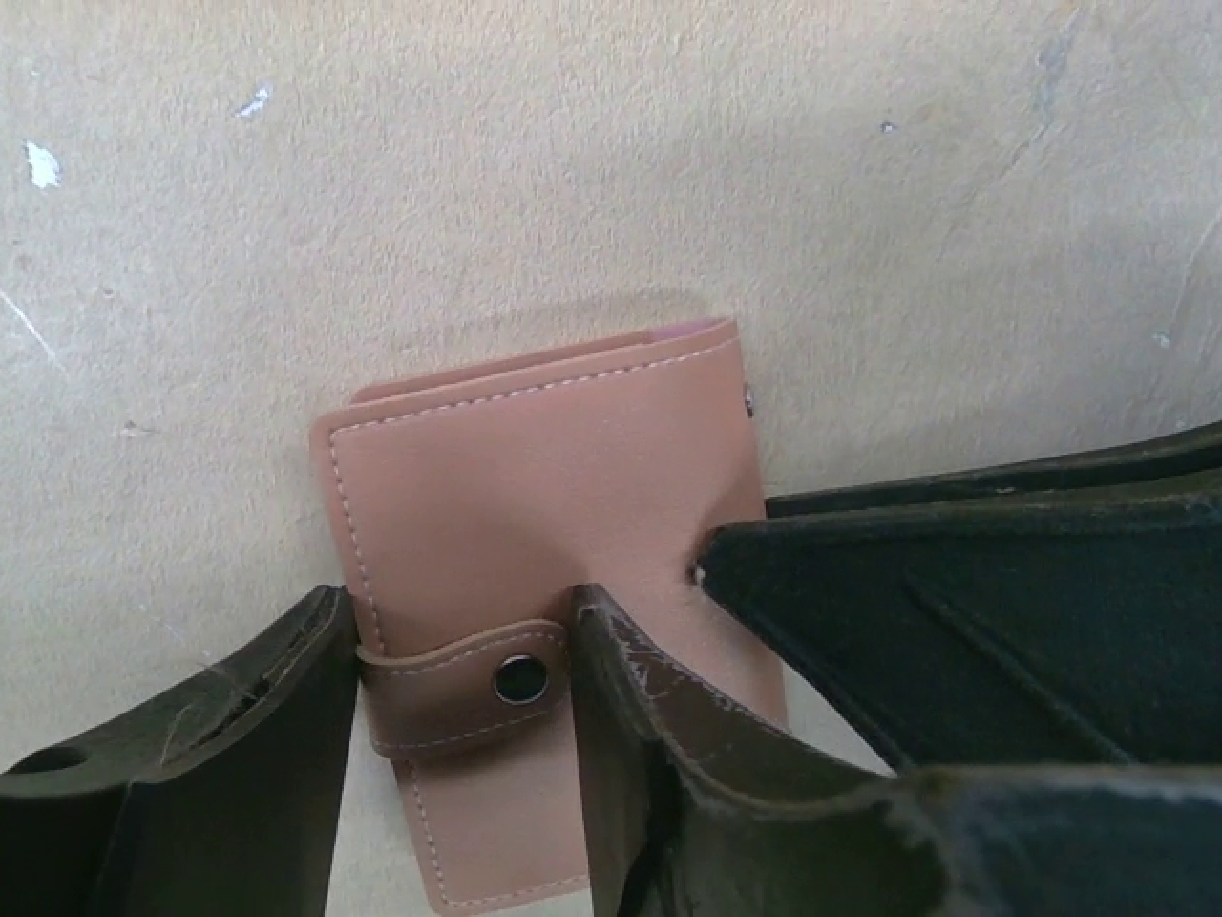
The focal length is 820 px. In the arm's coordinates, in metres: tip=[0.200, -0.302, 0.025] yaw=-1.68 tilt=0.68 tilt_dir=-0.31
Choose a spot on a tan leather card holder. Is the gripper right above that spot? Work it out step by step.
Tan leather card holder: pixel (537, 472)
Spot straight below the gripper: (464, 605)
Error right in the picture ≈ 0.013 m
Error up in the picture ≈ 0.024 m
Picture right, in the arm's axes = (cos(yaw), sin(yaw)) = (cos(-1.68), sin(-1.68)) = (-0.109, -0.994)
Picture up, in the arm's axes = (-sin(yaw), cos(yaw)) = (0.994, -0.109)
Move = error right · picture right + error up · picture up = 0.013 · (-0.109, -0.994) + 0.024 · (0.994, -0.109) = (0.022, -0.016) m
Goal = tip + move = (0.200, -0.302) + (0.022, -0.016) = (0.222, -0.318) m
Length of the move = √(0.022² + (-0.016)²) = 0.027 m
Lined up (within 0.02 m)? 0.027 ≥ 0.02, so no
